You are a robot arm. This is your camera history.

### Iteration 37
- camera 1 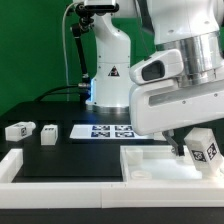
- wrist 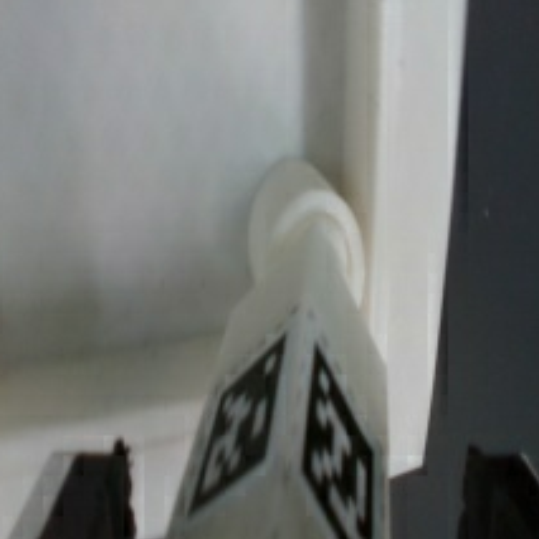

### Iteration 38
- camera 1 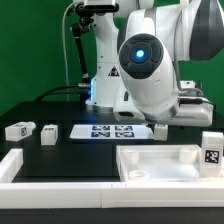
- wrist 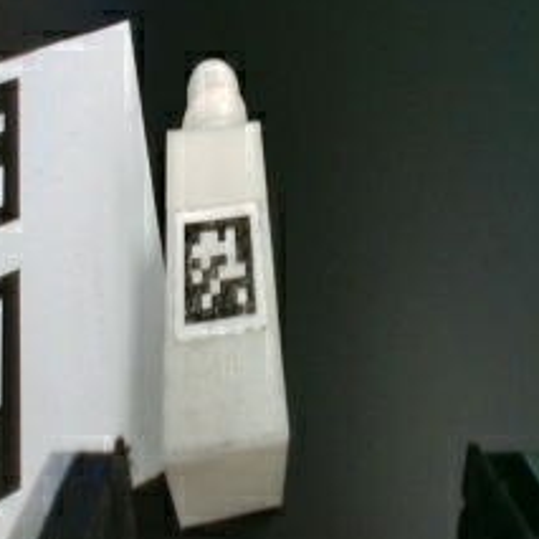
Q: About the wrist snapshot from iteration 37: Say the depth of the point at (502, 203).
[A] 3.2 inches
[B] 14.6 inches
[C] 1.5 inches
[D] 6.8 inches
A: D
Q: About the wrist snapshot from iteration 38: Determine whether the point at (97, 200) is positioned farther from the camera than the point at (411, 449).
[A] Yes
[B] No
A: A
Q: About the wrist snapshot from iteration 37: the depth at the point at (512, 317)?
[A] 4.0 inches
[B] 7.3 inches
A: B
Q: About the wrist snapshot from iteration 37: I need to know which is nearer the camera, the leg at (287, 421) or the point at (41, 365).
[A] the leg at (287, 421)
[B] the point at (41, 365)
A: A
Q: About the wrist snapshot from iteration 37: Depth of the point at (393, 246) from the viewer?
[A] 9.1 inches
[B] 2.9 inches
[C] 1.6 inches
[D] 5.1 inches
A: D
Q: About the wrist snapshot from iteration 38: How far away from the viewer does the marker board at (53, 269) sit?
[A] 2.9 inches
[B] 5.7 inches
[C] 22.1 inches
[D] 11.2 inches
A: B
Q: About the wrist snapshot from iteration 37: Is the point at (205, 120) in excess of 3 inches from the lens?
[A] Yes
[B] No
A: A
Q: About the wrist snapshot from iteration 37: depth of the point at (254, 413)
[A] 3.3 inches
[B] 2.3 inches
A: A
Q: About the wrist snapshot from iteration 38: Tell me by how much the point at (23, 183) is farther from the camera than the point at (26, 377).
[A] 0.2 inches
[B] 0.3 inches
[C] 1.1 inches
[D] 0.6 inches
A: C
